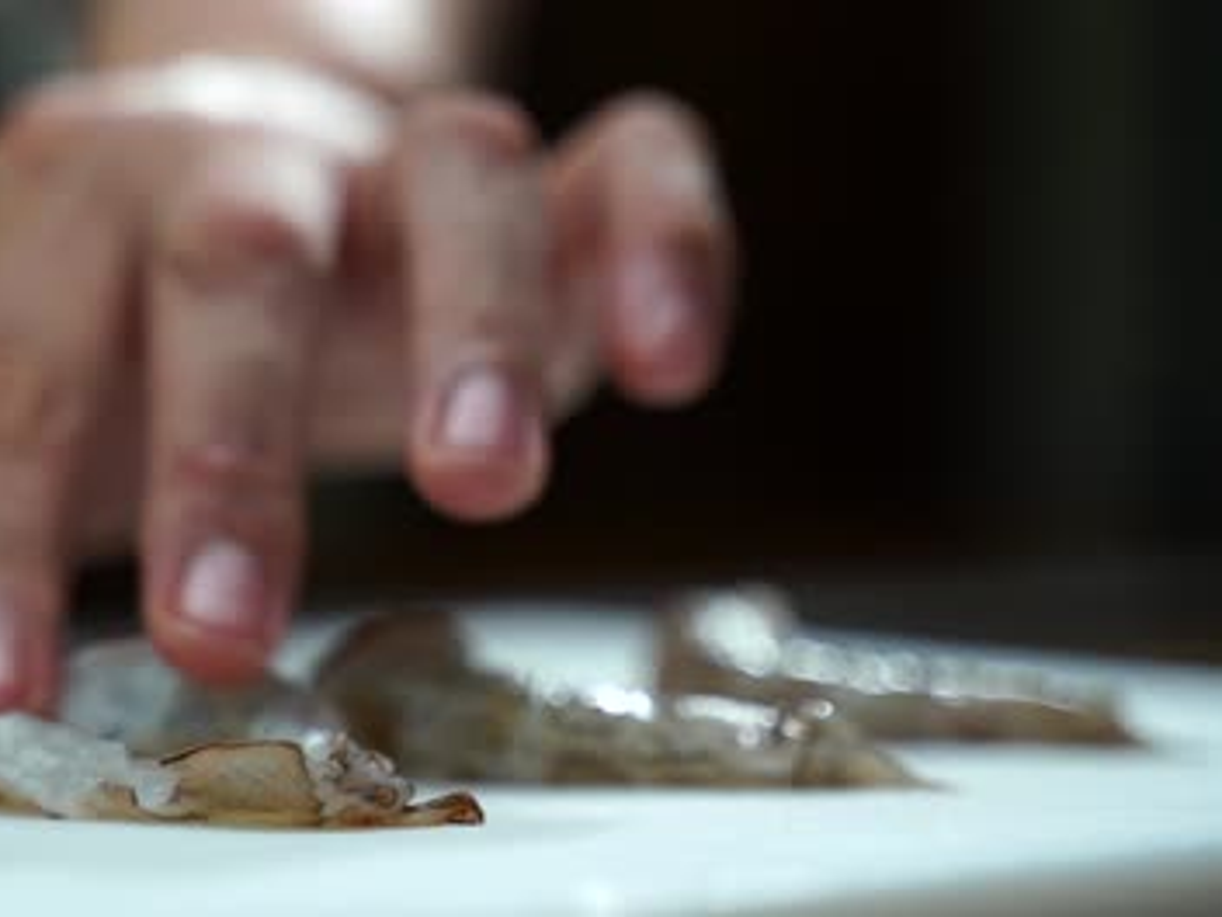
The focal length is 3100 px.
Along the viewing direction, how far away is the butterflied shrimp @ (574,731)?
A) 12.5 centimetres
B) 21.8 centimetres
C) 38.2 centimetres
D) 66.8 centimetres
C
